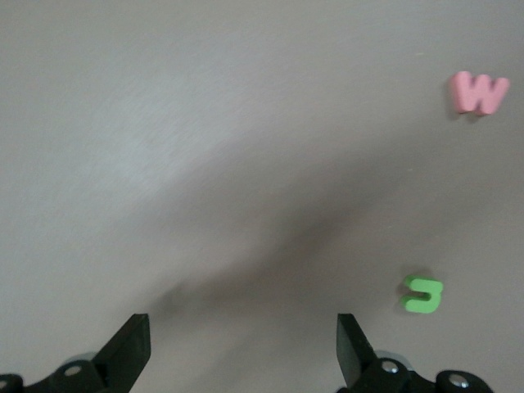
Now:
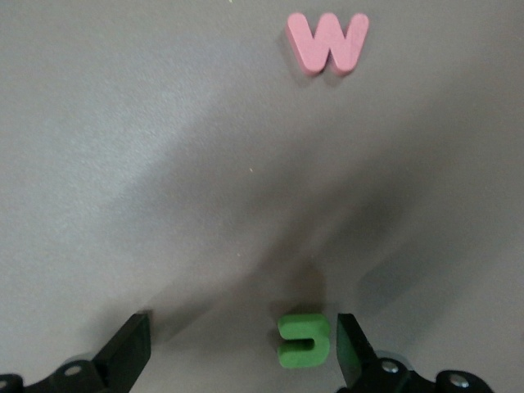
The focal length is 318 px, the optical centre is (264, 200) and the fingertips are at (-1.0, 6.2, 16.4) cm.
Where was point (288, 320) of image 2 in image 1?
[416, 277]
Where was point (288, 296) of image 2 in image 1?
[419, 262]
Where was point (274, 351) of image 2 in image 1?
[398, 298]
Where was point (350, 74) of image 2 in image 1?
[486, 116]
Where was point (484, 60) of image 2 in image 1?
out of view
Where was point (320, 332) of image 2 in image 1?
[437, 289]
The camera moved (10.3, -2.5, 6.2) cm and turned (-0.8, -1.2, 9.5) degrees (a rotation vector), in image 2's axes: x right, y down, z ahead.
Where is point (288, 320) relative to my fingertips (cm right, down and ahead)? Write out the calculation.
Match in image 1: (416, 277)
Lens distortion: small
Corrected for the turn = (416, 277) rotated by (0.8, 1.2, -9.5) degrees = (434, 246)
Parallax in x = 434 - 288 = 146 px
Pixels from centre = 434 - 264 = 170 px
Depth = (focal length * move right - pixels from centre * move ahead) / parallax = (318 * 10.3 - 170 * 6.2) / 146 = (3275.4 - 1054) / 146 = 2221.4 / 146 = 15.2 cm
Right of the camera = (x - centre x) * depth / focal length = (288 - 264) * 15.2 / 318 = 1.1 cm
Down from the camera = (y - centre y) * depth / focal length = (320 - 200) * 15.2 / 318 = 5.7 cm
Offset = (right, down, depth) - fingertips = (1.1, 5.7, 15.2) - (-1.0, 6.2, 16.4) = (2.1, -0.5, -1.2) cm
Between the fingers? maybe
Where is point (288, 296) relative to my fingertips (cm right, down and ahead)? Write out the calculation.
Match in image 1: (419, 262)
Lens distortion: small
Corrected for the turn = (419, 262) rotated by (0.8, 1.2, -9.5) degrees = (435, 231)
Parallax in x = 435 - 288 = 147 px
Pixels from centre = 435 - 264 = 171 px
Depth = (focal length * move right - pixels from centre * move ahead) / parallax = (318 * 10.3 - 171 * 6.2) / 147 = (3275.4 - 1060.2) / 147 = 2215.2 / 147 = 15.1 cm
Right of the camera = (x - centre x) * depth / focal length = (288 - 264) * 15.1 / 318 = 1.1 cm
Down from the camera = (y - centre y) * depth / focal length = (296 - 200) * 15.1 / 318 = 4.6 cm
Offset = (right, down, depth) - fingertips = (1.1, 4.6, 15.1) - (-1.0, 6.2, 16.4) = (2.1, -1.6, -1.3) cm
Between the fingers? maybe
